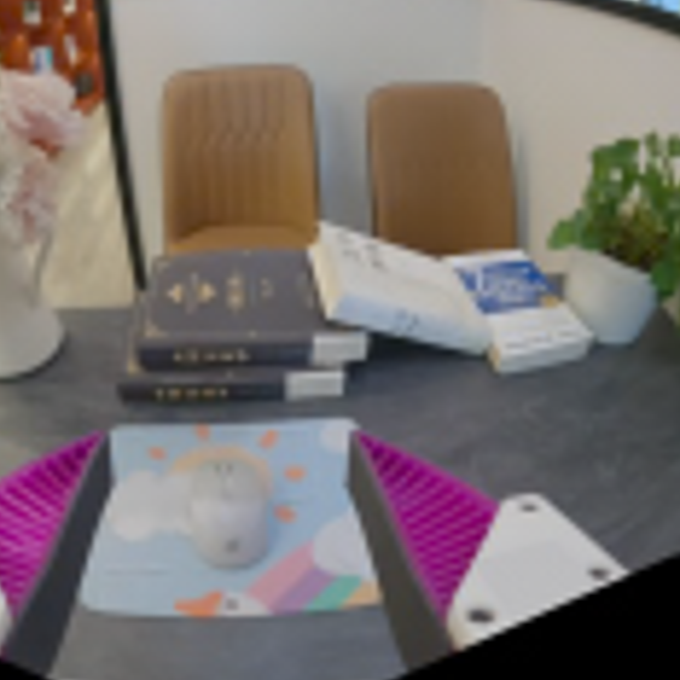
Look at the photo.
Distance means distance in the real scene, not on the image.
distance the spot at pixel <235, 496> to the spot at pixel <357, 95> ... 50.7 inches
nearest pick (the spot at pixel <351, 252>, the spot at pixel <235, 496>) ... the spot at pixel <235, 496>
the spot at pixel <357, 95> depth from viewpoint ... 54.2 inches
